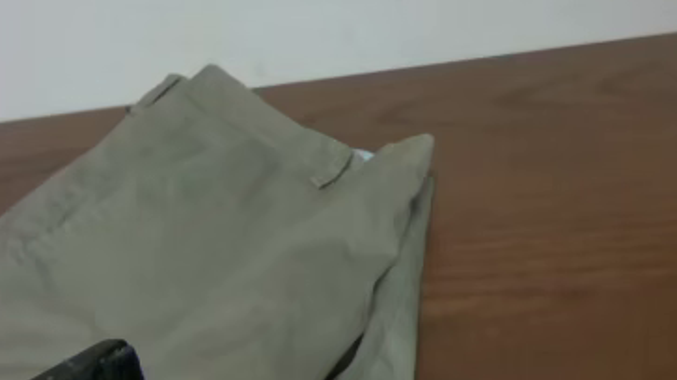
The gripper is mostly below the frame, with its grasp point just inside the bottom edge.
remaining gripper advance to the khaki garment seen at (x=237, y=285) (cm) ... 16.8
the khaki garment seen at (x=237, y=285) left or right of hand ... left
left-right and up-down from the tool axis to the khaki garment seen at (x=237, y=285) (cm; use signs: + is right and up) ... -9.3, -11.6
